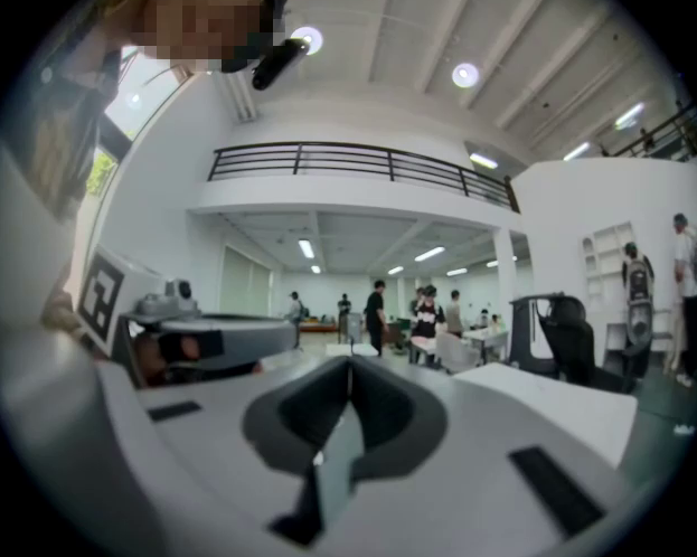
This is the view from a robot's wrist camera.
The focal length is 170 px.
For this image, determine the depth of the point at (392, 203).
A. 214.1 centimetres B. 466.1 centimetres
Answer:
A. 214.1 centimetres
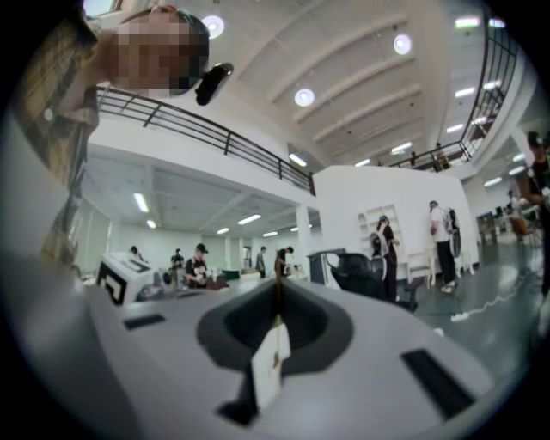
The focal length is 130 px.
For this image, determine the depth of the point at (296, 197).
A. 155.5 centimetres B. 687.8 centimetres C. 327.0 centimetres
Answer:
C. 327.0 centimetres
